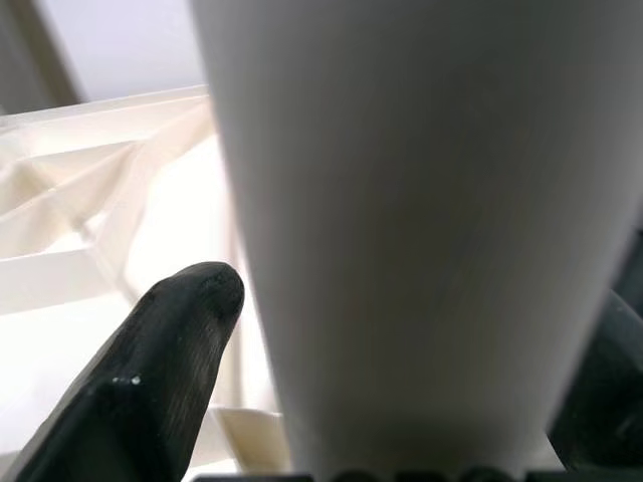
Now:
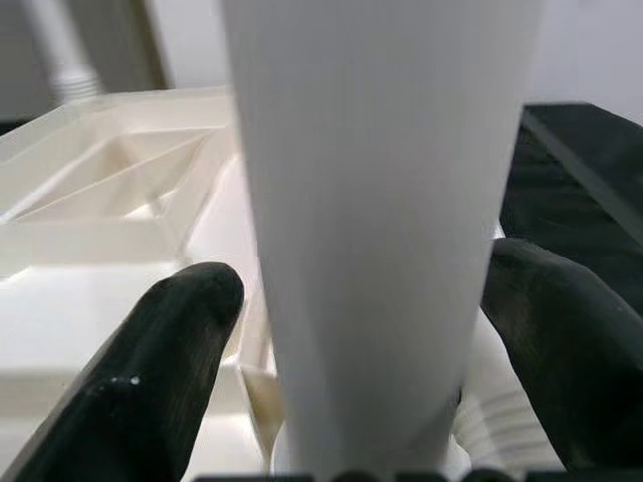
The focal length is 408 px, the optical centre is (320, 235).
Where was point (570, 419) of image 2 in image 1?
on the gripper
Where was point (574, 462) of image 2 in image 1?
on the gripper
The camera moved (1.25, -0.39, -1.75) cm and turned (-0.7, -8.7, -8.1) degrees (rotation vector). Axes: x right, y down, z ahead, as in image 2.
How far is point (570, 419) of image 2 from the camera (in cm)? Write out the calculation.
In image 1: it moves with the camera, so can't triangulate
Estimated depth ~ 6.5 cm
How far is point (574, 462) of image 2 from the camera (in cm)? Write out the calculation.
In image 1: it moves with the camera, so can't triangulate
Estimated depth ~ 6.5 cm
